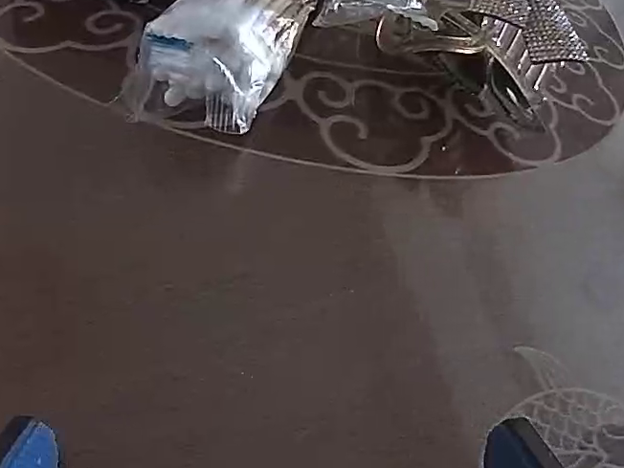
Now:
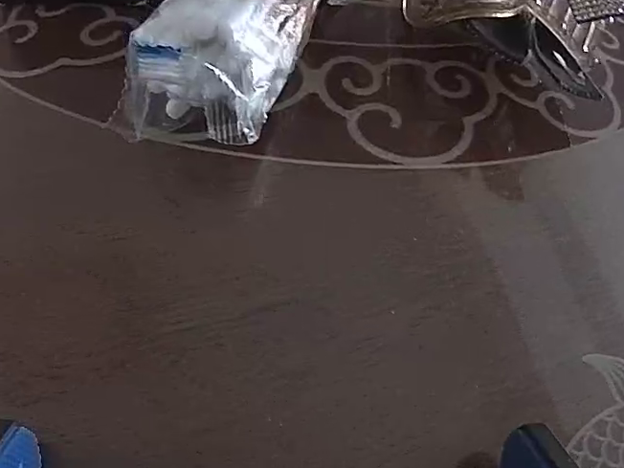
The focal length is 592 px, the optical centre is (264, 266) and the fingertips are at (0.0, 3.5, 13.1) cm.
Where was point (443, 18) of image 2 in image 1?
[413, 48]
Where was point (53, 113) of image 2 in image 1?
[58, 89]
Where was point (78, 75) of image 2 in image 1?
[81, 58]
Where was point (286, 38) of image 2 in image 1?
[280, 47]
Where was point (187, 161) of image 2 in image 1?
[175, 146]
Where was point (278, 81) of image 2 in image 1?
[269, 84]
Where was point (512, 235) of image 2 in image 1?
[457, 246]
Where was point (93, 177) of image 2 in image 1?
[91, 150]
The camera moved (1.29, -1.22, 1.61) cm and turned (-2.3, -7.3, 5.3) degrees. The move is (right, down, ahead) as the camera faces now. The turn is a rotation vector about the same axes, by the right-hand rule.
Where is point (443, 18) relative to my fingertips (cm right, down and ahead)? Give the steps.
Same point in image 1: (413, 48)
Lens distortion: too large to triangulate
Depth by eye ≈ 17.1 cm
Right of the camera ≈ 5.7 cm
Down from the camera ≈ -7.9 cm
Offset = (right, down, depth) − fingertips = (5.7, -7.9, 17.1) − (0.0, 3.5, 13.1) = (5.7, -11.4, 4.0) cm
Between the fingers? no
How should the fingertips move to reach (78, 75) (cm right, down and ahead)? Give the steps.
Same point in image 1: (81, 58)
Lens distortion: significant, but it mostly cancels in the depth
Without the rotation = (81, 58) rotated by (2.3, 7.3, -5.3) degrees = (140, 52)
Disparity in x = 140 − 78 = 62 px
Pixels from centre = 140 − 264 = -124 px
Depth = (focal length × move right − pixels from centre × move ahead) / disparity = (592 × 1.29 − (-124) × 1.61) / 62 = (763.68 − (-199.64)) / 62 = 963.32 / 62 = 15.5 cm
Right of the camera ≈ -5.2 cm
Down from the camera ≈ -5.4 cm
Offset = (right, down, depth) − fingertips = (-5.2, -5.4, 15.5) − (0.0, 3.5, 13.1) = (-5.2, -8.9, 2.4) cm
Between the fingers? no
